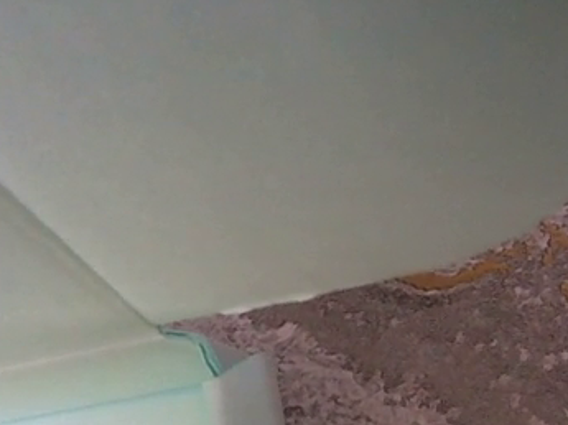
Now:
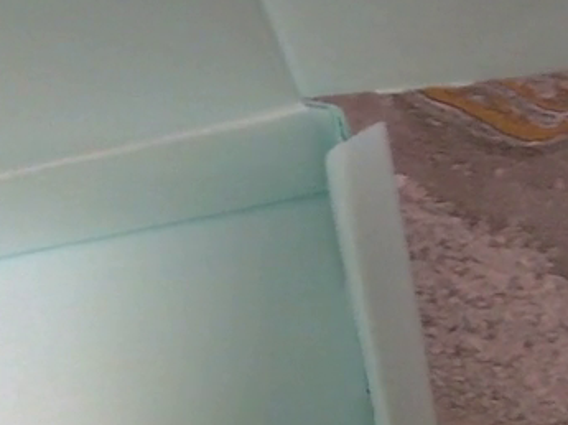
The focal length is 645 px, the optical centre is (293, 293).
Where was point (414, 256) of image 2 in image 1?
[303, 415]
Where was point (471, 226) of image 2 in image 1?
[365, 381]
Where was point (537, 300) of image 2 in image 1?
out of view
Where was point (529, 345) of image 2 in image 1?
out of view
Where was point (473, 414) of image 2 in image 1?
out of view
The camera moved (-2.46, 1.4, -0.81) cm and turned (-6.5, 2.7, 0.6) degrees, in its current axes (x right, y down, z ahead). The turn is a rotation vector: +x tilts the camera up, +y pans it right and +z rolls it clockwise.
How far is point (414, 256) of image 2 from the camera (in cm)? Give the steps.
In image 1: (303, 415)
Lens distortion: small
Corrected for the turn = (303, 415) rotated by (6.5, -2.7, -0.6) degrees = (274, 341)
Parallax in x = 274 - 414 = -140 px
Pixels from centre = 274 - 293 = -19 px
Depth = (focal length · move right - pixels from centre · move ahead) / parallax = (645 · (-2.46) - (-19) · (-0.81)) / (-140) = (-1586.7 - 15.39) / (-140) = -1602.09 / (-140) = 11.4 cm
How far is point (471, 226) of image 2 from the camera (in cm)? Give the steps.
In image 1: (365, 381)
Lens distortion: small
Corrected for the turn = (365, 381) rotated by (6.5, -2.7, -0.6) degrees = (334, 306)
Parallax in x = 334 - 471 = -137 px
Pixels from centre = 334 - 293 = 41 px
Depth = (focal length · move right - pixels from centre · move ahead) / parallax = (645 · (-2.46) - 41 · (-0.81)) / (-137) = (-1586.7 - (-33.21)) / (-137) = -1553.49 / (-137) = 11.3 cm
